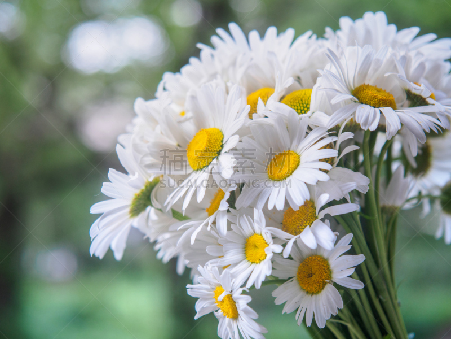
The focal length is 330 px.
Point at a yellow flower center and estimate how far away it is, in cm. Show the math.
Location: (374, 96)
Edges: (353, 90), (396, 103)
Size in pixels = sqrt((396 - 353)**2 + (103 - 90)**2) = 45 px
True size ~ 1.9 cm
Depth = focal length * true size / size in pixels = 330 * 1.9 / 45 = 13.9 cm
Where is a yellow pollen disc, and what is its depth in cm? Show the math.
Location: (204, 147)
Edges: (191, 167), (217, 128)
Size in pixels = sqrt((217 - 191)**2 + (167 - 128)**2) = 47 px
True size ~ 2.1 cm
Depth = focal length * true size / size in pixels = 330 * 2.1 / 47 = 14.7 cm
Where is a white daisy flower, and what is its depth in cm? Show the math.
Location: (367, 94)
Edges: (324, 70), (436, 130)
Size in pixels = sqrt((436 - 324)**2 + (130 - 70)**2) = 127 px
True size ~ 5.1 cm
Depth = focal length * true size / size in pixels = 330 * 5.1 / 127 = 13.3 cm
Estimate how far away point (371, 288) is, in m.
0.143
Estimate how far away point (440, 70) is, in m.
0.158
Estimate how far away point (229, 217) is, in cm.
13.4
